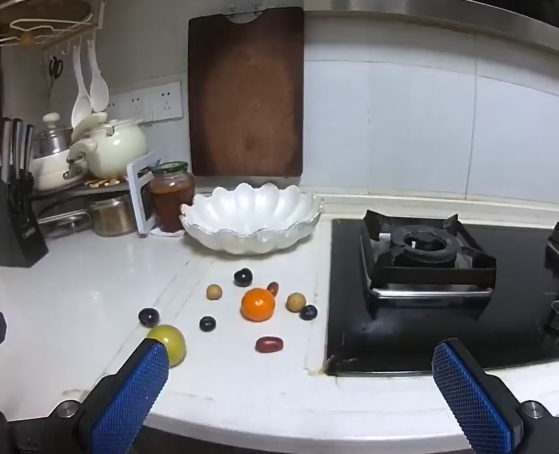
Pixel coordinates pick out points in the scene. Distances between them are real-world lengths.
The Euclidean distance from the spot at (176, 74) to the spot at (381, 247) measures 61.6 cm.
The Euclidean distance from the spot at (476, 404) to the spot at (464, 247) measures 44.7 cm.
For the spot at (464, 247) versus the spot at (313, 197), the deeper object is the spot at (313, 197).
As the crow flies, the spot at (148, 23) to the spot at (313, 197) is 61.4 cm.
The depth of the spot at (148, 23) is 64.8 cm.
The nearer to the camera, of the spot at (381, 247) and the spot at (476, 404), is the spot at (476, 404).
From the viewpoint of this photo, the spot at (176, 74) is 69.7 cm away.
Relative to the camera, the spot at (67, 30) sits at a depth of 55.5 cm.
